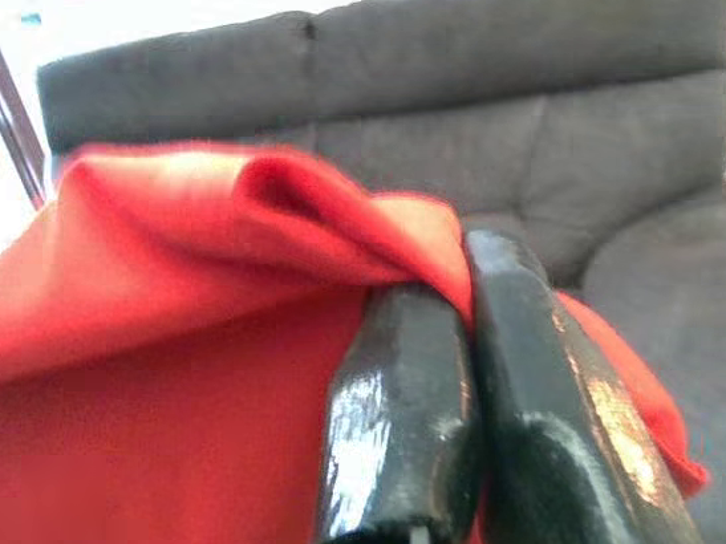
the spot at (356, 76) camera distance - 91.9 cm
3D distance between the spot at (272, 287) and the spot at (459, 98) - 87.8 cm
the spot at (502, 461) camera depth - 5.9 cm
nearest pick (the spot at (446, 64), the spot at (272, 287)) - the spot at (272, 287)
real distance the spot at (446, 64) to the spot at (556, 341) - 88.0 cm
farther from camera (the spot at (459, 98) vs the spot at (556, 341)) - the spot at (459, 98)
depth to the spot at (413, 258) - 6.9 cm
